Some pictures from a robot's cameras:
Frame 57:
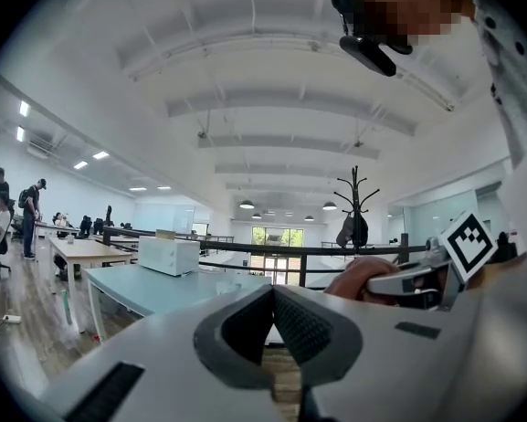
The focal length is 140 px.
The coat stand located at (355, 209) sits 1.1 meters from the camera.
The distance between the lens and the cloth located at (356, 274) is 0.2 meters.
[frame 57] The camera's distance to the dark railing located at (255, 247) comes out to 1.3 meters.
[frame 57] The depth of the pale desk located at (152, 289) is 0.6 meters.
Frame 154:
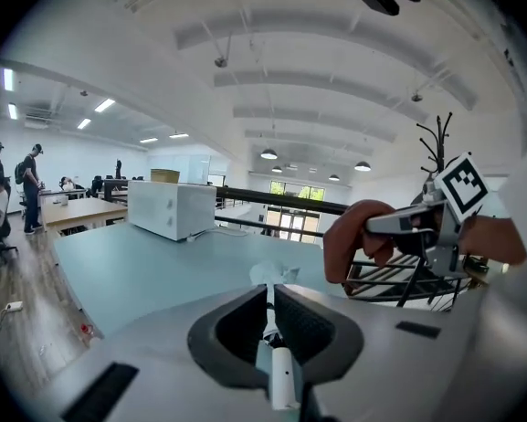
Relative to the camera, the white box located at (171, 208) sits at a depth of 0.5 meters.
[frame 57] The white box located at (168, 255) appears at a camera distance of 0.9 meters.
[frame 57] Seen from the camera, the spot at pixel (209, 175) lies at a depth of 5.2 meters.
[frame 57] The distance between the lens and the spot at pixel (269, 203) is 6.4 meters.
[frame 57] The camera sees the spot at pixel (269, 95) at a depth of 2.3 meters.
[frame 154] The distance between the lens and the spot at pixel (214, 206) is 0.8 meters.
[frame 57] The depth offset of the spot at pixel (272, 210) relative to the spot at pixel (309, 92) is 4.2 meters.
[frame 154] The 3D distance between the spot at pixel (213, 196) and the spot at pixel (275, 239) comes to 0.4 meters.
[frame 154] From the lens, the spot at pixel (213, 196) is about 0.8 meters away.
